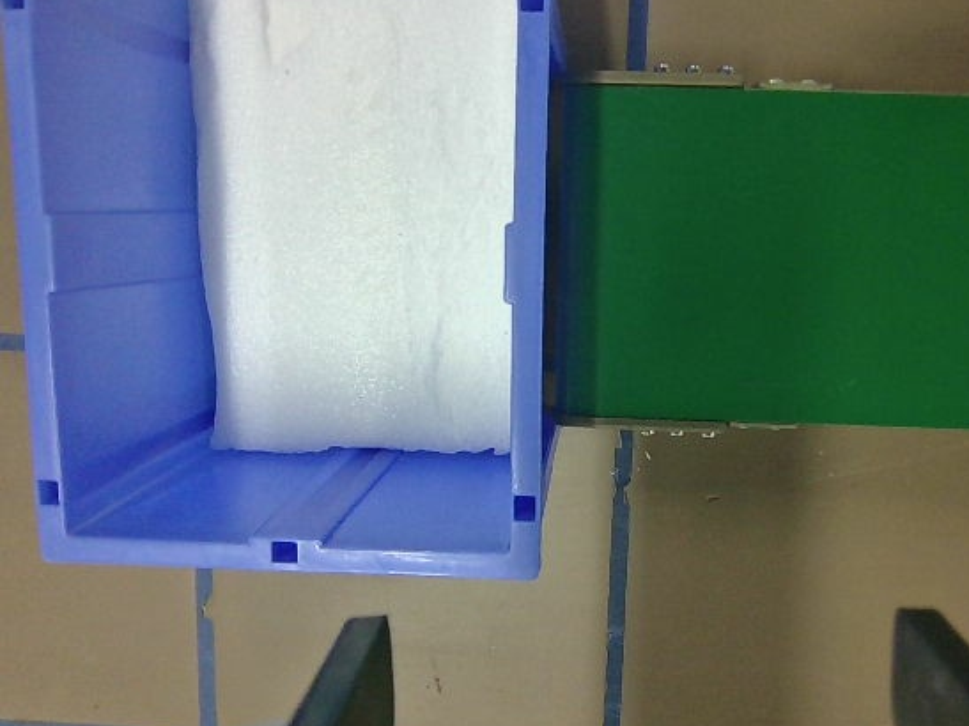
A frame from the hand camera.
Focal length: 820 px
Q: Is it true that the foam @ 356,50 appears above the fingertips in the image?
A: yes
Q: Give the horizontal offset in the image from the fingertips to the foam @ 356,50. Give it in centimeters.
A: 11.6 to the left
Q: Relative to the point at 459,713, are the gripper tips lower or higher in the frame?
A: higher
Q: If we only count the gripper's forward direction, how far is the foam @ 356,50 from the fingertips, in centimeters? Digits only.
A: 25.3
